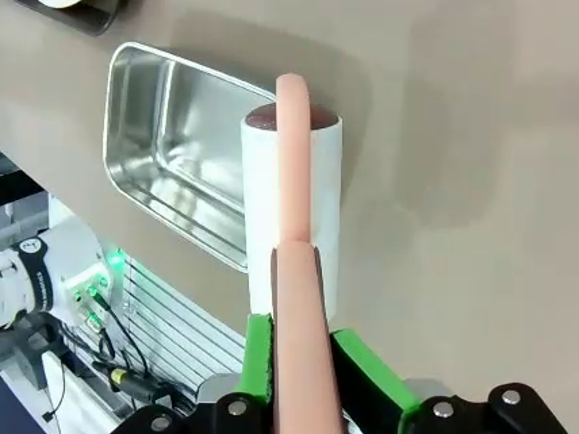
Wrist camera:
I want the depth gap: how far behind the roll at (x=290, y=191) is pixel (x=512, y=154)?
Estimated 91 mm.
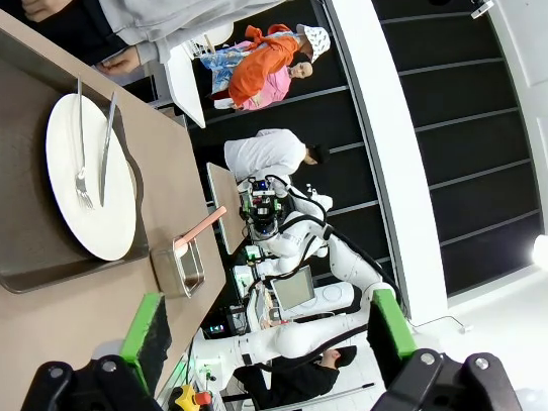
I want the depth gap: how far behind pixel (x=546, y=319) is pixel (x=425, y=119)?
Estimated 1031 mm.
